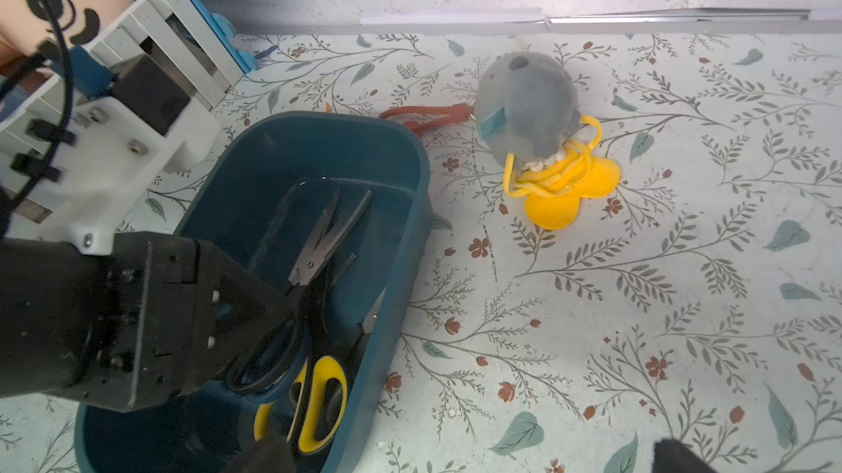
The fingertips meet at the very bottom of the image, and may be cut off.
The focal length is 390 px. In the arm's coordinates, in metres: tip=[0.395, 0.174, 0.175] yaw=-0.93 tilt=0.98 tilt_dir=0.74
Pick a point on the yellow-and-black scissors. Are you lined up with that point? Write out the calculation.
Yellow-and-black scissors: pixel (324, 381)
Going straight down, the gripper lands at: (507, 469)
Offset right in the image ~ -0.121 m
Offset up in the image ~ 0.048 m
Image right, in the arm's axes = (cos(yaw), sin(yaw)) = (cos(-0.93), sin(-0.93)) = (0.598, -0.802)
Image up, in the arm's axes = (-sin(yaw), cos(yaw)) = (0.802, 0.598)
Move = offset right * image right + offset up * image up = -0.121 * (0.598, -0.802) + 0.048 * (0.802, 0.598) = (-0.034, 0.126) m
Target = tip + move = (0.395, 0.174) + (-0.034, 0.126) = (0.361, 0.300) m
Distance to move = sqrt((-0.034)**2 + 0.126**2) = 0.131 m
Lined up (within 0.02 m)? 0.131 >= 0.02, so no
